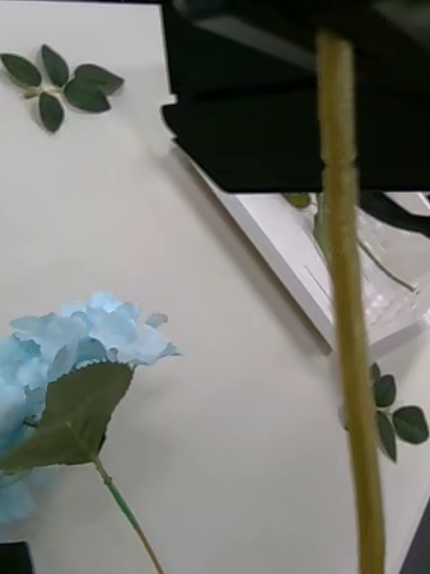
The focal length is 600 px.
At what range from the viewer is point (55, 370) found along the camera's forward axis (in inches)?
13.07

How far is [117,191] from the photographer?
2.000ft

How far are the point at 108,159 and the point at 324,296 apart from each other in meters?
0.297

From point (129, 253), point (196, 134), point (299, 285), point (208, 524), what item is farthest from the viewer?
point (299, 285)

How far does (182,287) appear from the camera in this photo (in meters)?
0.597

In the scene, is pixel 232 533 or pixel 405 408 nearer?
pixel 232 533

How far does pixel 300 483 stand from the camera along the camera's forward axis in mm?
561

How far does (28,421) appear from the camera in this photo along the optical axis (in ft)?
1.106

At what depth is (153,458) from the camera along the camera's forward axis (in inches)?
19.01

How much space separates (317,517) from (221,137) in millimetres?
508

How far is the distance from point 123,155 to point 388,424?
0.426 metres

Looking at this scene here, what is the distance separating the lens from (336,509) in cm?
57.2

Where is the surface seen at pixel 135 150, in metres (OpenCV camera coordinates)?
(-0.087, -0.151, 0.660)

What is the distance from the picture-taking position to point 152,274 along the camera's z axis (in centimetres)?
58.1

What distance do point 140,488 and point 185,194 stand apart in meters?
0.334

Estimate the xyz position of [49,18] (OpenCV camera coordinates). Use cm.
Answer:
(-19.0, -30.8, 68.3)

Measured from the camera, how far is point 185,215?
2.149 feet

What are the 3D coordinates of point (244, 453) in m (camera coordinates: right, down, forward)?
(0.027, 0.150, 0.540)

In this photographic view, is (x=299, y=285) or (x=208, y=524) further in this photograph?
(x=299, y=285)

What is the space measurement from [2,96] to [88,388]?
14.90 inches

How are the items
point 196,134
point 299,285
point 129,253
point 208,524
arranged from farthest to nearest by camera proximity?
point 299,285 → point 129,253 → point 208,524 → point 196,134

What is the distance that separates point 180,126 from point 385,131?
42 millimetres

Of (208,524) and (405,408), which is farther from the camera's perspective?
(405,408)
